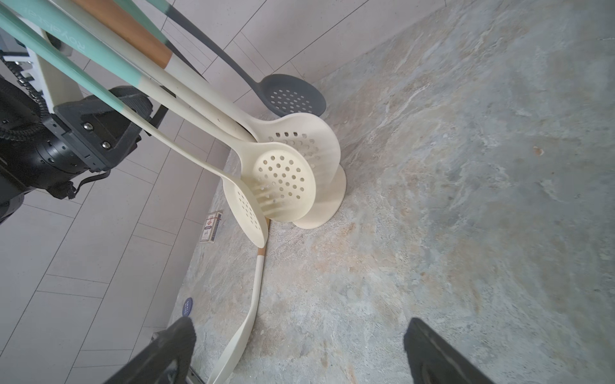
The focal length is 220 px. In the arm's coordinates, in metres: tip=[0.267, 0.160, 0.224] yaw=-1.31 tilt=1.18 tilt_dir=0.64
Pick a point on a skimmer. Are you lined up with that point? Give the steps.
Skimmer: at (256, 292)
Spot straight below the gripper: (432, 343)
Offset right in the image ≈ -0.293 m
Offset up in the image ≈ 0.085 m
Image right, in the arm's axes = (cos(yaw), sin(yaw)) = (cos(-1.31), sin(-1.31)) = (0.258, -0.966)
Image up, in the arm's axes = (-sin(yaw), cos(yaw)) = (0.966, 0.258)
Move = offset right * image right + offset up * image up = -0.293 * (0.258, -0.966) + 0.085 * (0.966, 0.258) = (0.007, 0.305) m
Target = tip + move = (0.267, 0.160) + (0.007, 0.305) = (0.274, 0.465) m
Length of the move = sqrt(0.007^2 + 0.305^2) = 0.305 m
Lined up (within 0.02 m)? 0.305 >= 0.02, so no
